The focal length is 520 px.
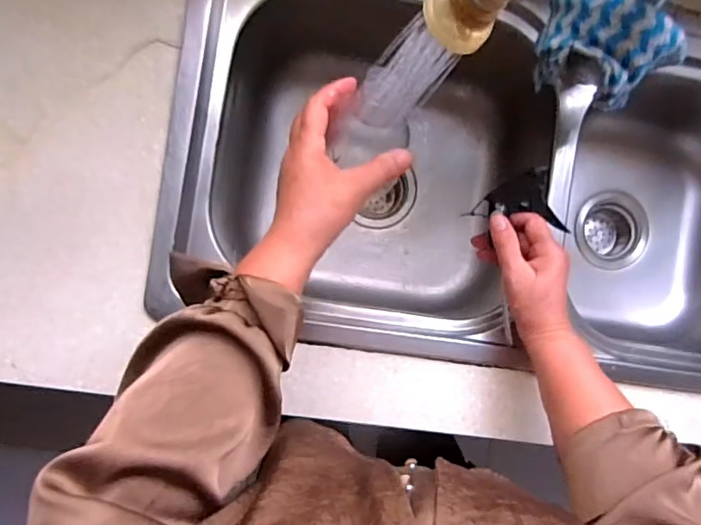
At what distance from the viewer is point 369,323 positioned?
20.73 inches

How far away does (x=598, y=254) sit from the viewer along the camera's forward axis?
73.9cm

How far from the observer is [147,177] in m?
0.52

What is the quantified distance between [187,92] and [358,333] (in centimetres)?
28.3

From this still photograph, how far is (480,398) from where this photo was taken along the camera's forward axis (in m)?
0.52

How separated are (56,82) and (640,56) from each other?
1.731 ft

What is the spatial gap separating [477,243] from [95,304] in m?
0.38

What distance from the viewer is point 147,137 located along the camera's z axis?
52.3 cm

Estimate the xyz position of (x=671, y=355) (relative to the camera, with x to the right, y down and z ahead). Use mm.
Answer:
(357, 103, 543)

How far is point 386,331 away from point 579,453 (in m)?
0.21

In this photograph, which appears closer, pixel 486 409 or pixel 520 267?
pixel 520 267

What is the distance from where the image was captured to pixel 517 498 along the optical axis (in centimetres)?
29.0

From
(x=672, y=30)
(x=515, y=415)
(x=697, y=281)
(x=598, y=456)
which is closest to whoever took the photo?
(x=598, y=456)

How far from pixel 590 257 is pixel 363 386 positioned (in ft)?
1.39

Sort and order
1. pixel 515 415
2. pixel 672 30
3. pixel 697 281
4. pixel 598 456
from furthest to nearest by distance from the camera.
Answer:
pixel 697 281, pixel 515 415, pixel 672 30, pixel 598 456

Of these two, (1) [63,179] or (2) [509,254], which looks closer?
(2) [509,254]

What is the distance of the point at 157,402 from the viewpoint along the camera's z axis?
1.073 feet

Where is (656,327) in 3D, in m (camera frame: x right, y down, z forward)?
(0.418, 0.089, 0.669)

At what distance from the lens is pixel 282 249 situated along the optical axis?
372mm

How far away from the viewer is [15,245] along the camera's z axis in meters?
0.52

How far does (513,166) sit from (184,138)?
1.306ft

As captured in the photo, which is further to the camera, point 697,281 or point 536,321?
point 697,281

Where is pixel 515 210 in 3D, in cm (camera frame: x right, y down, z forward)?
(16.0, -4.9, 49.1)
